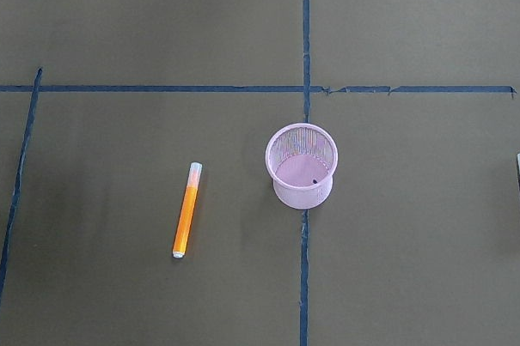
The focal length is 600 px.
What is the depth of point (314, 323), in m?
0.779
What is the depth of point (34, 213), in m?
0.825
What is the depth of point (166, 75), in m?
0.902
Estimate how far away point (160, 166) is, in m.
0.855
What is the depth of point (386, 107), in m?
0.890
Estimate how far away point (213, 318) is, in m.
0.779
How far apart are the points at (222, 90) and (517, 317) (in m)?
0.521
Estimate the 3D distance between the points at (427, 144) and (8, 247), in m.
0.596
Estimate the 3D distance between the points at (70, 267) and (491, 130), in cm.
61.6
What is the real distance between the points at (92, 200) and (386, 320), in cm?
43.2
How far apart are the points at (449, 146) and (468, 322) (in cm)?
24.5
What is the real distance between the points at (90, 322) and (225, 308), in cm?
17.3
